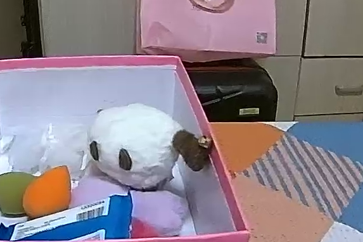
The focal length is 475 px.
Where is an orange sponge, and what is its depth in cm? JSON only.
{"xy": [47, 195], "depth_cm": 38.9}
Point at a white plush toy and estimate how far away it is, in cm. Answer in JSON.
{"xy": [136, 148], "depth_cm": 38.4}
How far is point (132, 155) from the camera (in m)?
0.383
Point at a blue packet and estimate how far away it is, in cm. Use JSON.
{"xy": [79, 223], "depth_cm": 35.0}
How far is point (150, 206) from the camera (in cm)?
39.3
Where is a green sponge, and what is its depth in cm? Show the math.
Pixel: (12, 192)
Endpoints: (14, 172), (14, 217)
Size in the image = 217 − 172 = 45 px
Actual size ≈ 4.0 cm
Distance = focal length × actual size ÷ size in the image = 475 × 4.0 ÷ 45 = 42.2 cm
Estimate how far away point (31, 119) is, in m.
0.510
